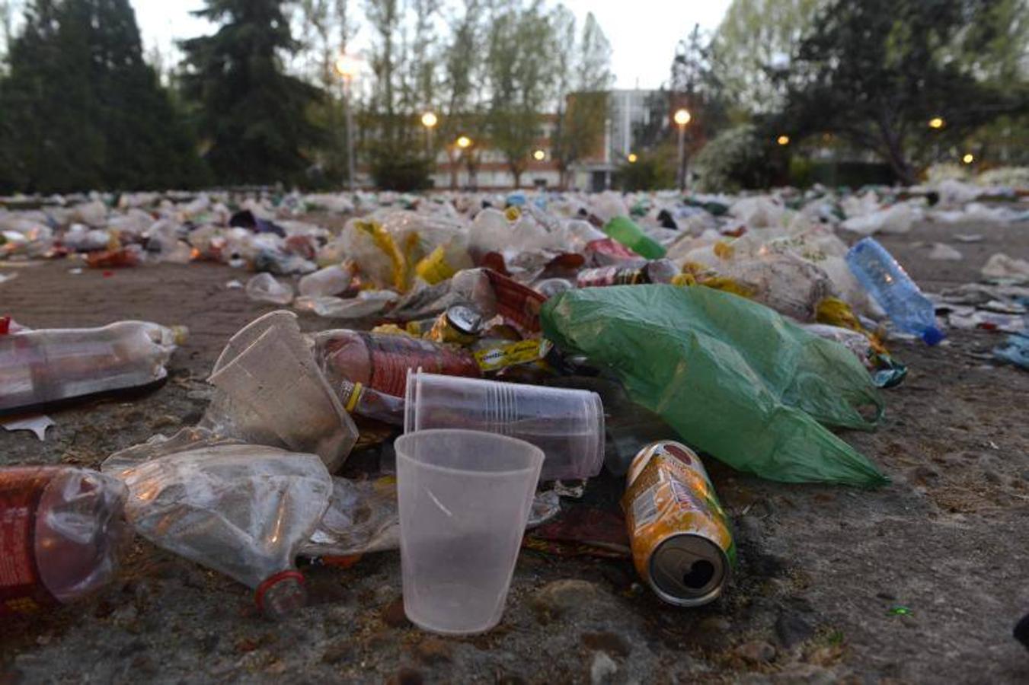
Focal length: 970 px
Q1. Can I get the width of the soda can with orange label at (677, 524)? Tell me briefly.
A1. I'd estimate 6.6 cm.

Q2. What gripper opening do I need for the plastic cup at (461, 524)? Tell me briefly.
A2. 7.5 cm wide.

Q3. Depth-wise, the green plastic bag at (727, 377) or the soda can with orange label at (677, 524): which comes first? Tell me briefly.
A3. The soda can with orange label is closest.

